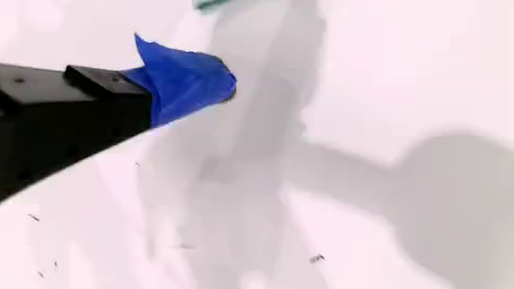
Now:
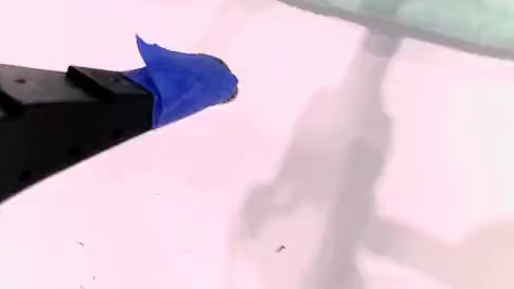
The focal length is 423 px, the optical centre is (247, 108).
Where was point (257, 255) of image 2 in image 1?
[283, 254]
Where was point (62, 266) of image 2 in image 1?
[16, 242]
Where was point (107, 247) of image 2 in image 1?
[74, 225]
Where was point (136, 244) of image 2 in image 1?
[112, 224]
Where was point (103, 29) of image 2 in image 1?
out of view
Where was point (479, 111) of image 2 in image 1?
out of view
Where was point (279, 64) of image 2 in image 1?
out of view
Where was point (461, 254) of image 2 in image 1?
out of view
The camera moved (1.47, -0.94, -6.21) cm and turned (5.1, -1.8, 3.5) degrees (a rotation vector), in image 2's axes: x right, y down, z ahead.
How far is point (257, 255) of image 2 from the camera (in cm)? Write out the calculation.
Match in image 1: (283, 254)
Lens distortion: small
With the camera's turn undone = (283, 254) rotated by (-5.1, 1.8, -3.5) degrees = (308, 295)
Shift in x = 308 - 257 = 51 px
Pixels from centre = 308 - 247 = 61 px
Depth = (focal length * move right - pixels from centre * move ahead) / shift = (423 * 1.47 - 61 * (-6.21)) / 51 = (621.81 - (-378.81)) / 51 = 1000.62 / 51 = 19.6 cm
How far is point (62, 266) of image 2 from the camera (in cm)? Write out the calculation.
Match in image 1: (16, 242)
Lens distortion: small
With the camera's turn undone = (16, 242) rotated by (-5.1, 1.8, -3.5) degrees = (35, 296)
Shift in y = 296 - 266 = 30 px
Pixels from centre = 296 - 108 = 188 px
Depth = (focal length * move down - pixels from centre * move ahead) / shift = (423 * (-0.94) - 188 * (-6.21)) / 30 = (-397.62 - (-1167.48)) / 30 = 769.86 / 30 = 25.7 cm
